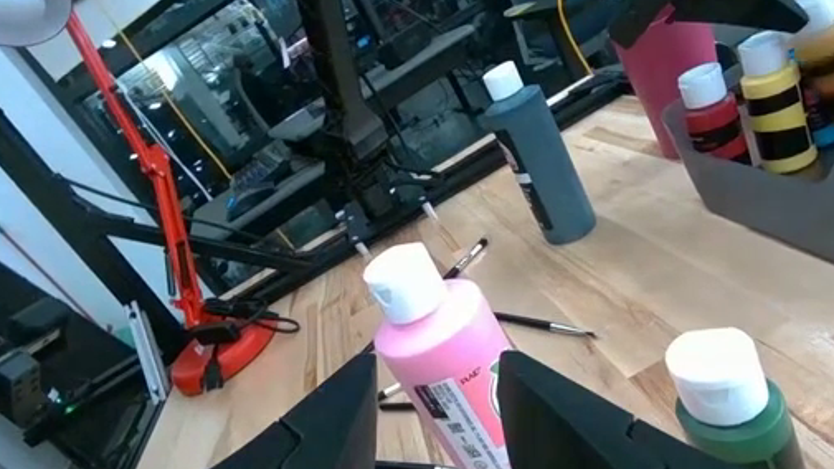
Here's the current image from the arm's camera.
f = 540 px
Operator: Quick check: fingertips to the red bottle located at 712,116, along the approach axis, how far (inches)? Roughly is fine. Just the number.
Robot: 12
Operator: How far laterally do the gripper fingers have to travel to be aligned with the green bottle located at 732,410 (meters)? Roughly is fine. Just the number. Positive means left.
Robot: -0.10
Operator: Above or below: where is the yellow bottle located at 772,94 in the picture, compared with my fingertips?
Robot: above
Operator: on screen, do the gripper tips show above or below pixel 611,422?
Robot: above
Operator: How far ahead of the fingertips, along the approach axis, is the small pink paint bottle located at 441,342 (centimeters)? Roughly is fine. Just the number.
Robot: 8
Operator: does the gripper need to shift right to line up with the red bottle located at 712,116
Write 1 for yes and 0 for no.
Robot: 1
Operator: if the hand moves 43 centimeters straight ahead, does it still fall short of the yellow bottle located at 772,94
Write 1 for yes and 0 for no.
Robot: 0
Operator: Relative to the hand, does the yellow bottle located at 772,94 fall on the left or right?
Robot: right
